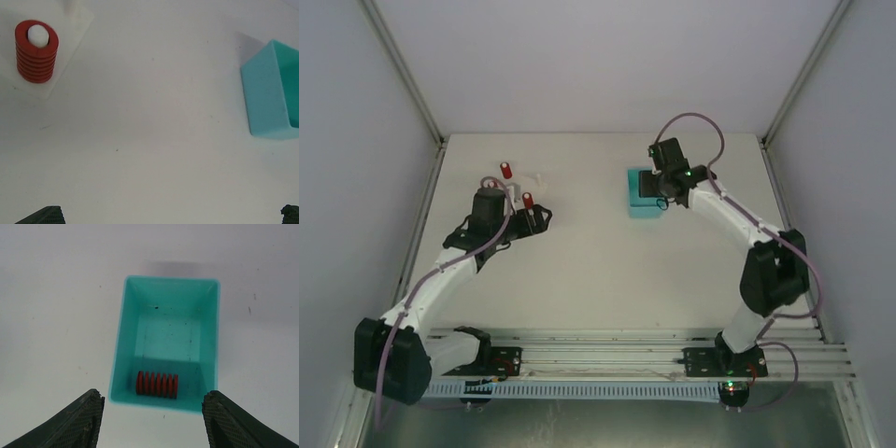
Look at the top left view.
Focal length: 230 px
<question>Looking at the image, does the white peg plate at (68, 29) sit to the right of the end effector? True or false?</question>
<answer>false</answer>
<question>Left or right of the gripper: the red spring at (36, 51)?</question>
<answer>left</answer>
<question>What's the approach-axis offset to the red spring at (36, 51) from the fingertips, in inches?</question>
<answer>4.6 inches</answer>
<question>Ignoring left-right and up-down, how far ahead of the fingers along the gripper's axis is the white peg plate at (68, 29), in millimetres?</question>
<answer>208 millimetres</answer>
